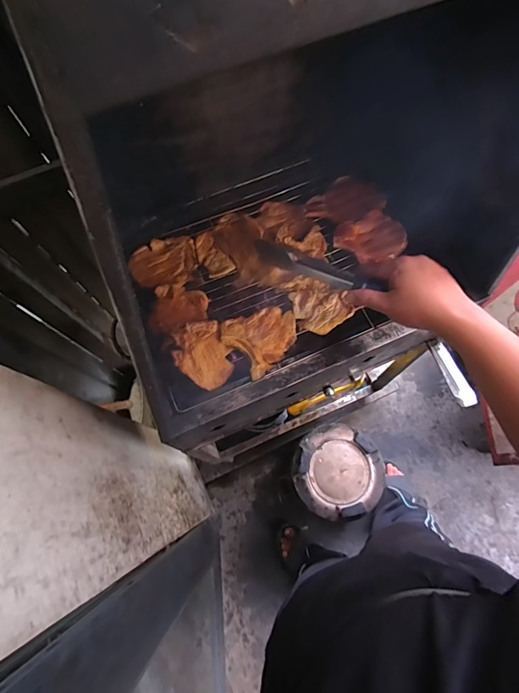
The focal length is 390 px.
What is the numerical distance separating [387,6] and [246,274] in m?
0.48

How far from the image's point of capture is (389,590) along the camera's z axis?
1.417 feet

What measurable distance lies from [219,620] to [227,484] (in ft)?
1.32

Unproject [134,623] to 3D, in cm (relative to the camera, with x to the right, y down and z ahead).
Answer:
(-13.4, 29.8, 42.6)

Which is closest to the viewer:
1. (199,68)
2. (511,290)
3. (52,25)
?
(52,25)

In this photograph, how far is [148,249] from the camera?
28.37 inches

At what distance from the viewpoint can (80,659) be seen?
302 millimetres

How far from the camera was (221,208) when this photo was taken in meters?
0.76

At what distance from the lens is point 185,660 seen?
3.855ft

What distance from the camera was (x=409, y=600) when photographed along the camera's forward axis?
384 mm

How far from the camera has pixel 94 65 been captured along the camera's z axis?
0.500 feet

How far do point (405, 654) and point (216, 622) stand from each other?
99.2cm

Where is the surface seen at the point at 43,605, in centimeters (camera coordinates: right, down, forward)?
(-16.5, 19.8, 30.2)

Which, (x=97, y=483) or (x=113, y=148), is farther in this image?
(x=113, y=148)

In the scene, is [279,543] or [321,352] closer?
[321,352]

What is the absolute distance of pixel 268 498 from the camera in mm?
1412

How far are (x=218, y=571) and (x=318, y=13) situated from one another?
1.26 m

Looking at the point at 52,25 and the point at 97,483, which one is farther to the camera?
the point at 97,483

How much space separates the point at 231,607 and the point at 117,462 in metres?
0.91

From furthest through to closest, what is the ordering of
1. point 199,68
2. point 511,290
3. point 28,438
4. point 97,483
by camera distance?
point 511,290, point 97,483, point 28,438, point 199,68

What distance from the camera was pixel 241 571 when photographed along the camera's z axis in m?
1.29

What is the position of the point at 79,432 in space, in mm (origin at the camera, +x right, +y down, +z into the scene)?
(-228, 109, 497)

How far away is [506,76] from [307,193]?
41.1 cm
